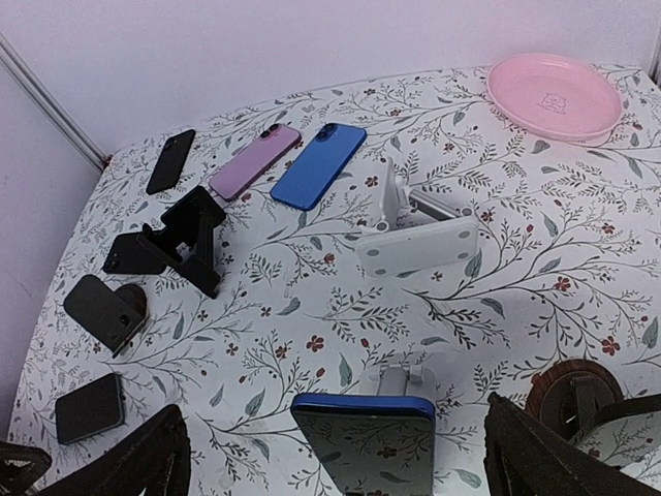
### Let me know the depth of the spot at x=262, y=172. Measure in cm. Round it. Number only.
48

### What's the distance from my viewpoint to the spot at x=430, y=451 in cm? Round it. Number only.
16

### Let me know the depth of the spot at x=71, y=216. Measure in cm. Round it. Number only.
66

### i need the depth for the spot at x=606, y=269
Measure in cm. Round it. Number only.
27

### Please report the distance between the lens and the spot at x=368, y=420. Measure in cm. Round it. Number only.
15

